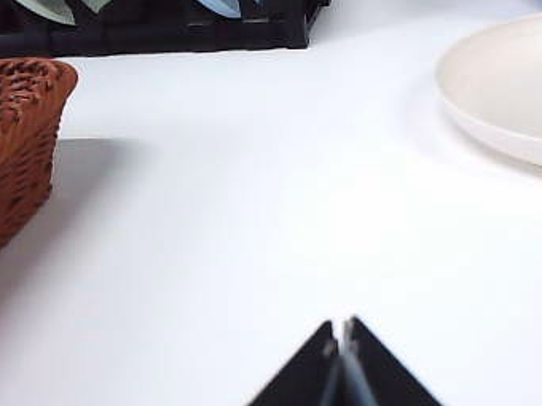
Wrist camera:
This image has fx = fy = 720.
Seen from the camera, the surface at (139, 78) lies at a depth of 22.7 in.
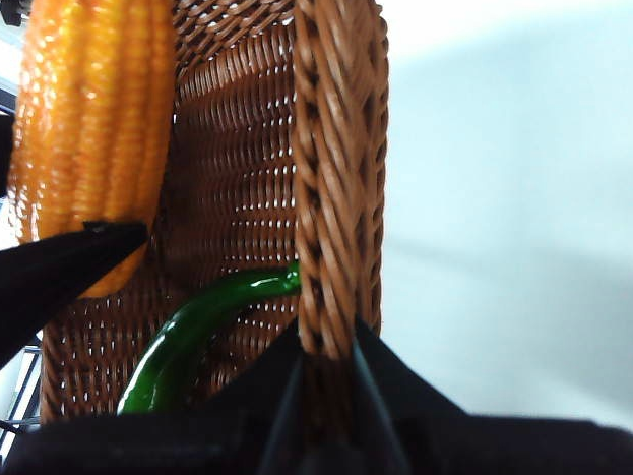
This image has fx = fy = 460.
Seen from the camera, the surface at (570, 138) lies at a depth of 10.7 in.
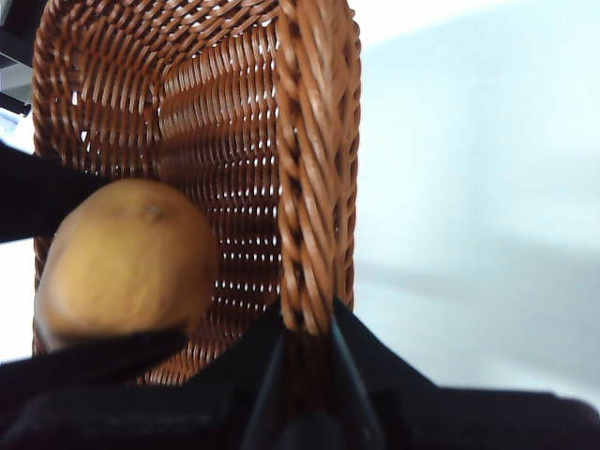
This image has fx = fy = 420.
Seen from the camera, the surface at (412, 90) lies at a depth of 12.6 in.
